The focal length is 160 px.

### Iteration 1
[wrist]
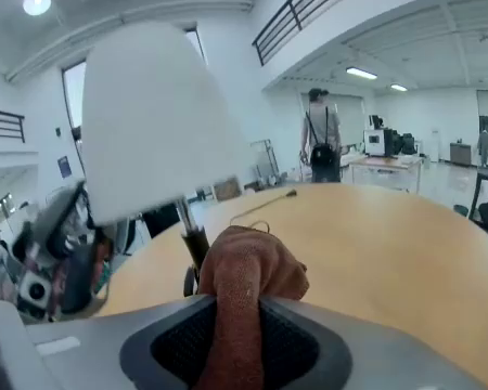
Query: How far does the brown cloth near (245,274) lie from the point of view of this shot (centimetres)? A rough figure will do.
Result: 9cm

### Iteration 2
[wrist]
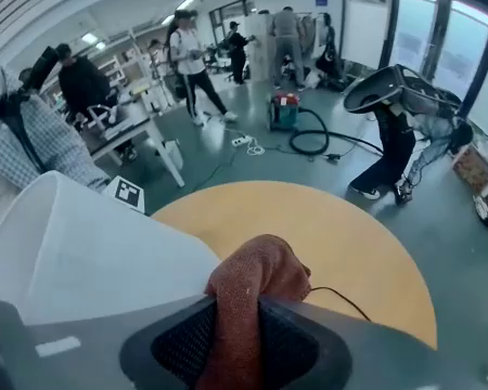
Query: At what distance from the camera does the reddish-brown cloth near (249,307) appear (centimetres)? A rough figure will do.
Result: 9cm
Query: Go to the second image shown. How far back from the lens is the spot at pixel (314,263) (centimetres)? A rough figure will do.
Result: 33cm
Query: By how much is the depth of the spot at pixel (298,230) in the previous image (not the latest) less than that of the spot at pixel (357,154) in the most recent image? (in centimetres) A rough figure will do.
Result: 121cm

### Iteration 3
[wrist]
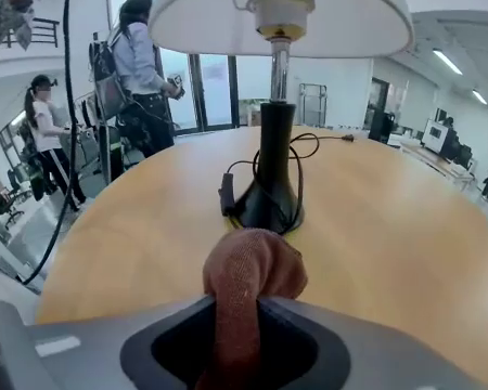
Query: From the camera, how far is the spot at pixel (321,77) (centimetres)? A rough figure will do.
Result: 290cm
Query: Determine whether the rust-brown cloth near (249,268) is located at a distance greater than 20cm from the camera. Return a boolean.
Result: false
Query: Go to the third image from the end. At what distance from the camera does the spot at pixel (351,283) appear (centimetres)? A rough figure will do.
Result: 19cm
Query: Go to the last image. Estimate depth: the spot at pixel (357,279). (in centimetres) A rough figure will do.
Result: 12cm
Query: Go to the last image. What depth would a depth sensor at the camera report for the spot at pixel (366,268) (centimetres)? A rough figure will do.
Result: 13cm
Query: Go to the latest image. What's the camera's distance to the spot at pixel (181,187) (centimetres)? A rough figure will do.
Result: 27cm
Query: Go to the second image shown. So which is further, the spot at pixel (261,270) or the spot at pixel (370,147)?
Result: the spot at pixel (370,147)
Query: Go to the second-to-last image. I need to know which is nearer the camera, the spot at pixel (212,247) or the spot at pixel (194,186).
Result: the spot at pixel (212,247)
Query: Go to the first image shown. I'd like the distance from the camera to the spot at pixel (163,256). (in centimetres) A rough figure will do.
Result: 41cm
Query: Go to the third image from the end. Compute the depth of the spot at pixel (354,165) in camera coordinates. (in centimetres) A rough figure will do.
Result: 226cm
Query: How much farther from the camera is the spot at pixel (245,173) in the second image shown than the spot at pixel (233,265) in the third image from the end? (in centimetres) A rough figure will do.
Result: 146cm
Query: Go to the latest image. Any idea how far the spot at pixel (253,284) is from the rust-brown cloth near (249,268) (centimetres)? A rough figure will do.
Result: 1cm
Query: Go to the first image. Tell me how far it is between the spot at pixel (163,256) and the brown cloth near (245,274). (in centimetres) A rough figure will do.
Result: 41cm
